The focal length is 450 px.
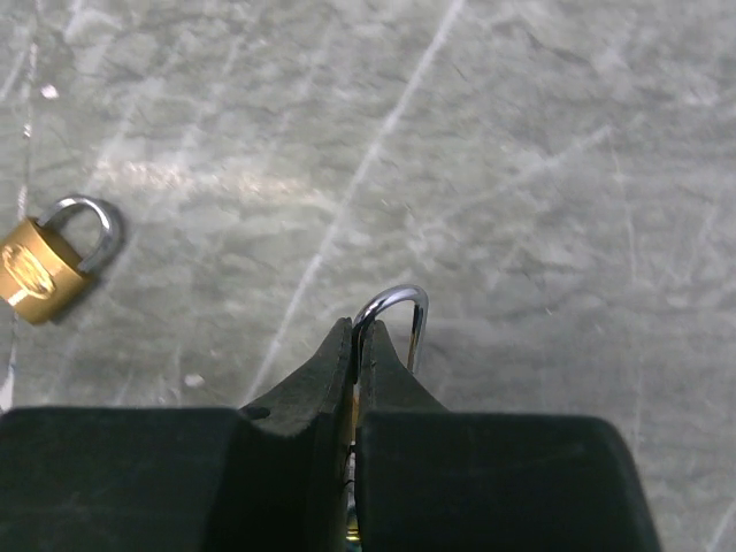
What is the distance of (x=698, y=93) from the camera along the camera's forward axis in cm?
19.2

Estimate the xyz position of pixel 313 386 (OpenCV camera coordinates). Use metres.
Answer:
(-0.012, 0.022, 0.089)

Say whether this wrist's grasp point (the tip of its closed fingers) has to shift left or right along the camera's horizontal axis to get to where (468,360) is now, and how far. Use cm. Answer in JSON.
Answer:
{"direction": "right", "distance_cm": 4.6}

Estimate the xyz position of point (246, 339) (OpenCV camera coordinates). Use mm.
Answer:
(-58, 30, 202)

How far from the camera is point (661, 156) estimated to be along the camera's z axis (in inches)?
7.64

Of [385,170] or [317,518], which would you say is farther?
[385,170]

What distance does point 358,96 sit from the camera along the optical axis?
196mm

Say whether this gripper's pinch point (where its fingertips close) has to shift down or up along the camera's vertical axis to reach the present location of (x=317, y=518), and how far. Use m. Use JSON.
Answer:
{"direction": "down", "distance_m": 0.016}

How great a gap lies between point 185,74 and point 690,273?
0.24 m

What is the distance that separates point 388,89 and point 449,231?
0.220 feet

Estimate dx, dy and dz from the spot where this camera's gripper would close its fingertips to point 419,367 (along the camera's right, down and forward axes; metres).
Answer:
(0.024, 0.023, 0.051)

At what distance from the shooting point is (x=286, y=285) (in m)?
0.20

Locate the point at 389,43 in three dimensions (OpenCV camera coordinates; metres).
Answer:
(0.005, -0.100, 0.194)

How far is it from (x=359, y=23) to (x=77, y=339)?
0.620ft

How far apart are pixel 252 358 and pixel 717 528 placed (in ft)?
0.73

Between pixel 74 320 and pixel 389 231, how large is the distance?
0.487ft

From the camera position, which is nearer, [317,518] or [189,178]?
[317,518]

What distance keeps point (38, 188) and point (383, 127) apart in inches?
6.18

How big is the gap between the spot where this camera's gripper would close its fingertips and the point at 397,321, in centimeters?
5.3

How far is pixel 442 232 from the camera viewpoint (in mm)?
198

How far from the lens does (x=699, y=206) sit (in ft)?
0.64

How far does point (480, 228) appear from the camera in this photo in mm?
197

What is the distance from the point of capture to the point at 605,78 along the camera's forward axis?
0.19m

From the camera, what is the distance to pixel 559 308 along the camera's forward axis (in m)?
0.20
